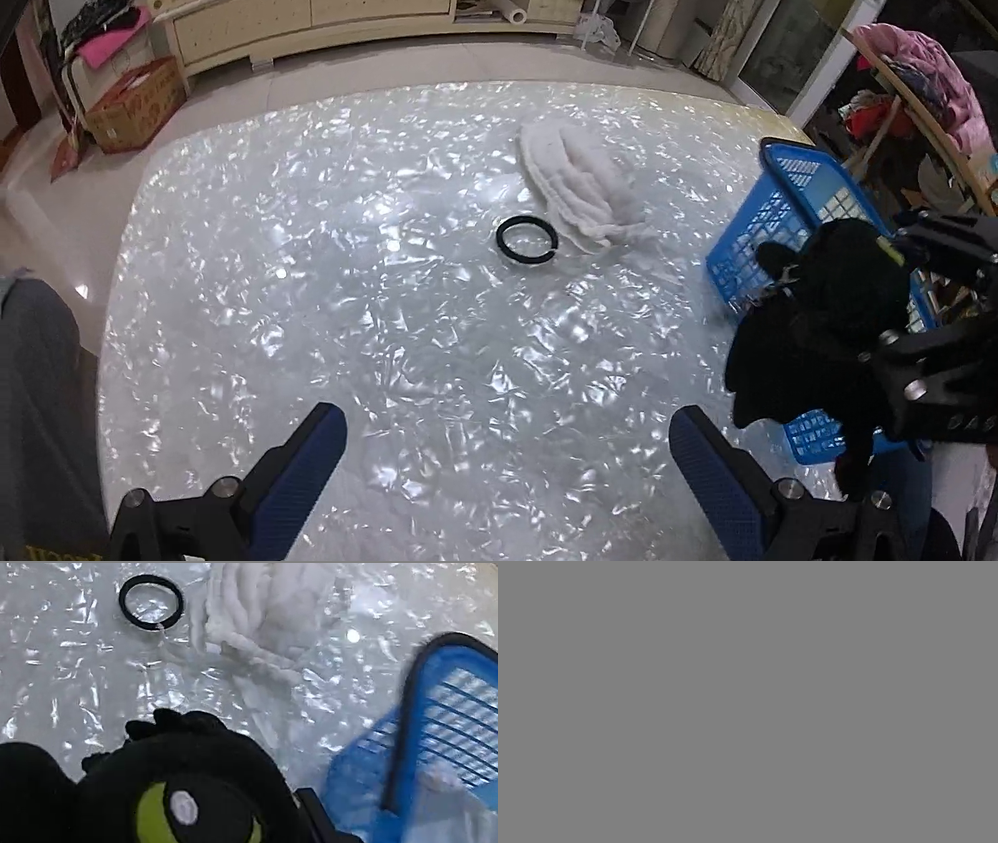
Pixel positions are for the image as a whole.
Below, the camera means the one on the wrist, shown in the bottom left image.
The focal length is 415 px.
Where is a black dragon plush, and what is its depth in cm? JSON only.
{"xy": [183, 832], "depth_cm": 8.0}
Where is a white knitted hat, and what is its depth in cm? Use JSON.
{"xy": [271, 576], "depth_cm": 28.4}
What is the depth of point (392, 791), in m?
0.12
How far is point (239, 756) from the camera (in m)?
0.09
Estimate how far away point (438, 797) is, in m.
0.20
